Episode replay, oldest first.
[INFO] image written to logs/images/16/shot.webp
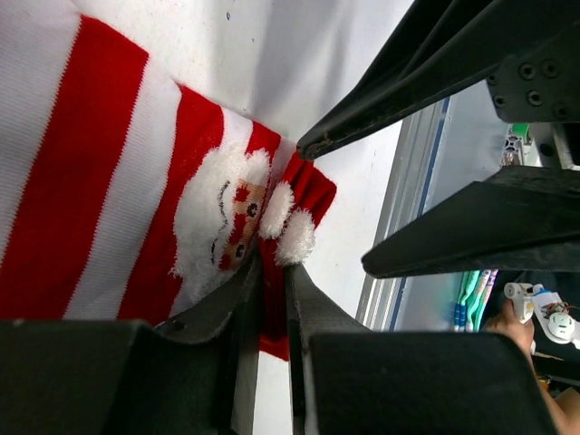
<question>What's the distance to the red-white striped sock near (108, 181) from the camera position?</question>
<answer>It's about 8.7cm away.</answer>
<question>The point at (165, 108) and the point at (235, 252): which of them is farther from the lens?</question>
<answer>The point at (235, 252) sits farther back.</answer>
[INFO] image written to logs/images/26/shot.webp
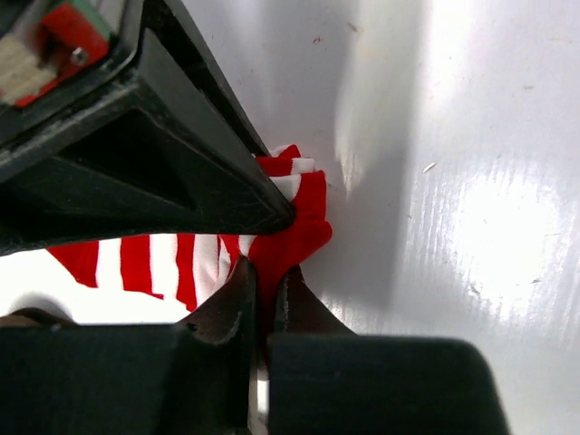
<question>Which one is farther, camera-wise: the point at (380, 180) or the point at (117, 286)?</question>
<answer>I'd go with the point at (117, 286).</answer>
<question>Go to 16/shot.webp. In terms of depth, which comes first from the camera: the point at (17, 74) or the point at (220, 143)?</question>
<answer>The closer one is the point at (17, 74).</answer>
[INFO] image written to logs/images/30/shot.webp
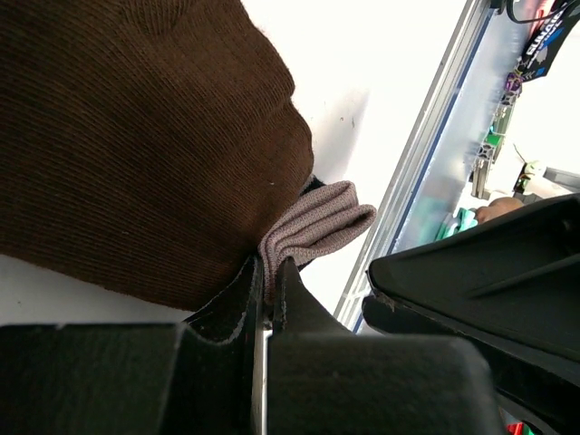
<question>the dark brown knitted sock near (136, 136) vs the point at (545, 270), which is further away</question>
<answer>the point at (545, 270)</answer>
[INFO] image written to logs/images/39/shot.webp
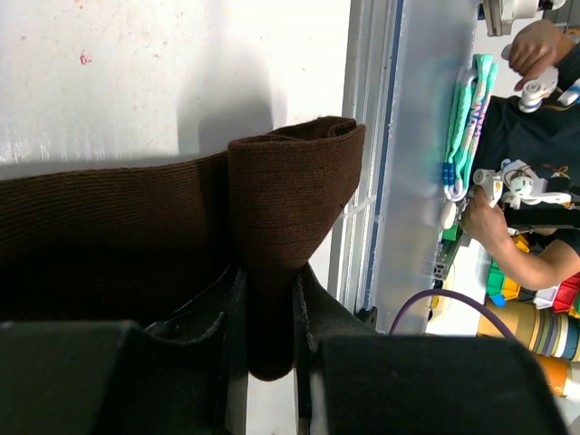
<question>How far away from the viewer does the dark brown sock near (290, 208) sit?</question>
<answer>Depth: 11.7cm.</answer>
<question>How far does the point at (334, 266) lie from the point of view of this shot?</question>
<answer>Approximately 25.1cm.</answer>
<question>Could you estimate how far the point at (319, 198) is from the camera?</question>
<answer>12.1cm from the camera.</answer>
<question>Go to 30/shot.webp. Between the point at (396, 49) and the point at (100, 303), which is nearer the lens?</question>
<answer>The point at (100, 303), it seems.</answer>
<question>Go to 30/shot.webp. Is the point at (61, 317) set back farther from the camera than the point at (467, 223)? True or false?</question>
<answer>False</answer>
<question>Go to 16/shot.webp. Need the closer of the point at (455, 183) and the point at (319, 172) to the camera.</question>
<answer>The closer one is the point at (319, 172).</answer>
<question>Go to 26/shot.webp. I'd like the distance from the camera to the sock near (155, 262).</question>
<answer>Around 17.6cm.</answer>
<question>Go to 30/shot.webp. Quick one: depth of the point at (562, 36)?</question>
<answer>About 69.0cm.</answer>
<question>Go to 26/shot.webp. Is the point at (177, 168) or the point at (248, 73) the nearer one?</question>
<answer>The point at (177, 168) is in front.</answer>
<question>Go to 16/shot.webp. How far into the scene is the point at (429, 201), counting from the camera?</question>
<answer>The depth is 33.4cm.</answer>
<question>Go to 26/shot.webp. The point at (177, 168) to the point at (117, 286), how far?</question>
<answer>My estimate is 13.6cm.</answer>
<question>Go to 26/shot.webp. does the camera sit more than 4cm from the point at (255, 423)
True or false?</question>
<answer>True</answer>
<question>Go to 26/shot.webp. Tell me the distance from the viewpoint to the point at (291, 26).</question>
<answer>The camera is 13.6cm from the point at (291, 26).</answer>
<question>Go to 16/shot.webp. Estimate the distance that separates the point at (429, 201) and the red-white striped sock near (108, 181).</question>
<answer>Around 30.5cm.</answer>
